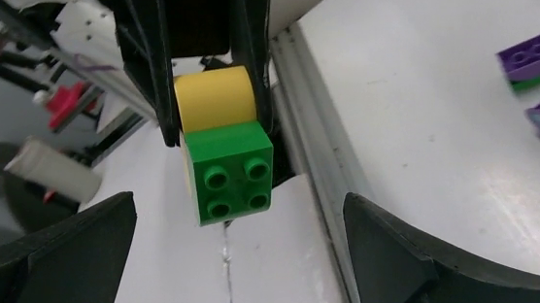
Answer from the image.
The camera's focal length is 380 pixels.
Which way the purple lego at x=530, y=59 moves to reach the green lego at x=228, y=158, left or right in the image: left.
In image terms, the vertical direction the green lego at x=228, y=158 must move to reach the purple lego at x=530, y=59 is up.
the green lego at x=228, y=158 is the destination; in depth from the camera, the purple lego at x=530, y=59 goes closer
